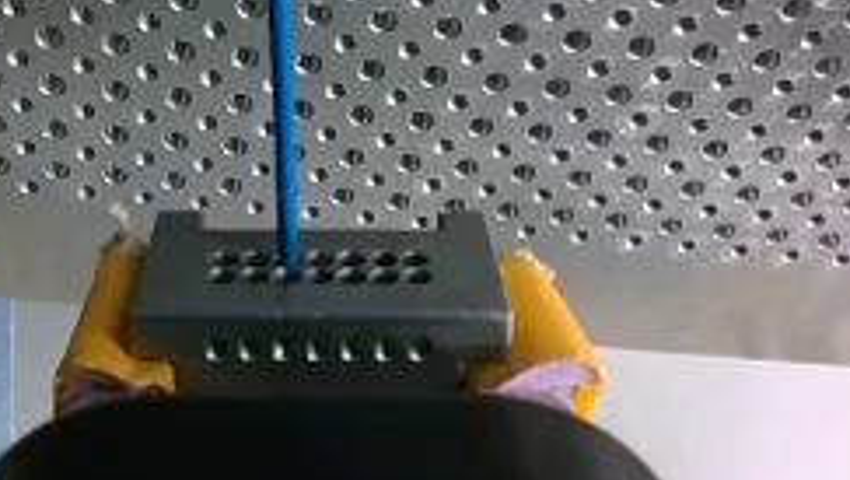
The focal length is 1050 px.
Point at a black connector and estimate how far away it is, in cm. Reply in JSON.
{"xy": [323, 289], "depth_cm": 11.8}
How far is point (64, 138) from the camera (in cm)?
35.7
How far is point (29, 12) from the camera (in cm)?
31.9
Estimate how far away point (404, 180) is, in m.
0.370
